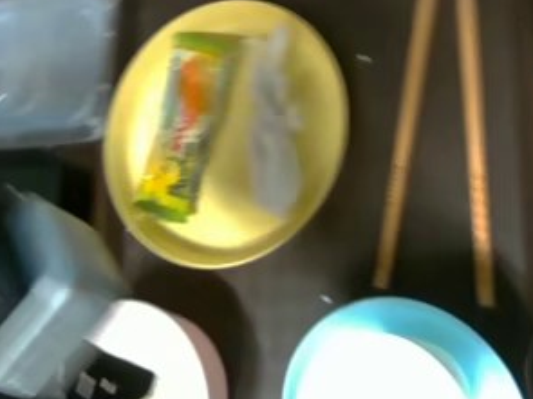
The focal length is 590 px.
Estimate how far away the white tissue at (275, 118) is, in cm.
39.2
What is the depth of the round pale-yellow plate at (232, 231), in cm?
40.0
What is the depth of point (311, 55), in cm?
37.8
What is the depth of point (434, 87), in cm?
35.1
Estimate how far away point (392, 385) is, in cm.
26.0
